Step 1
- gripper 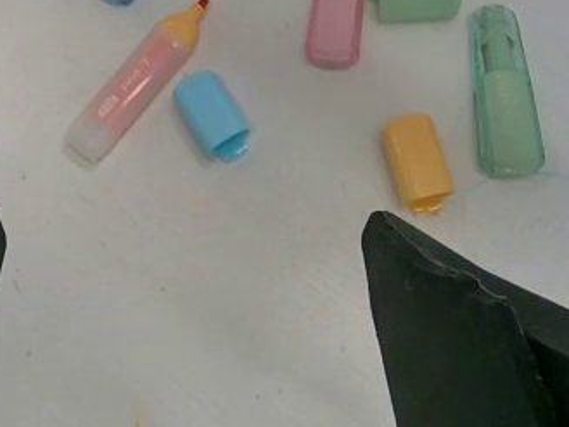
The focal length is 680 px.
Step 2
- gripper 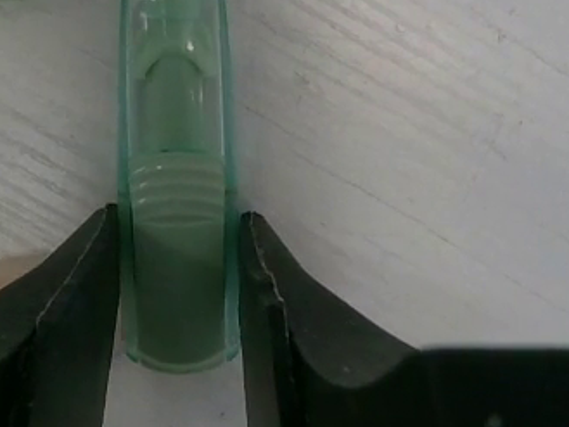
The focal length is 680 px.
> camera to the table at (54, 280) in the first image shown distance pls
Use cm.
32.7 centimeters.
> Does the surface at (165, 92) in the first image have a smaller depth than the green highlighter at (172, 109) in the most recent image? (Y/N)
N.
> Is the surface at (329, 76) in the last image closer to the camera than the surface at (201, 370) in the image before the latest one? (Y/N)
Y.
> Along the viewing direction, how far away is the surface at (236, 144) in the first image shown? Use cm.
33.1 centimeters.
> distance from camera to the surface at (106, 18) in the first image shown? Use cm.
35.7 centimeters.
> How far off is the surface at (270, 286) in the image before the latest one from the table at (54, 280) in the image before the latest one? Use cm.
10.6 centimeters.
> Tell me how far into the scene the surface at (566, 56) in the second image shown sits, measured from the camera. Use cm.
14.8 centimeters.
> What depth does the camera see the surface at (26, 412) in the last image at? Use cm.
6.8 centimeters.
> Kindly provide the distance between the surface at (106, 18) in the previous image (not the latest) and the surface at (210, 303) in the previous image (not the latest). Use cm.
16.6 centimeters.
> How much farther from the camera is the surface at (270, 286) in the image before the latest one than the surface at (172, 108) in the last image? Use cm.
19.1 centimeters.
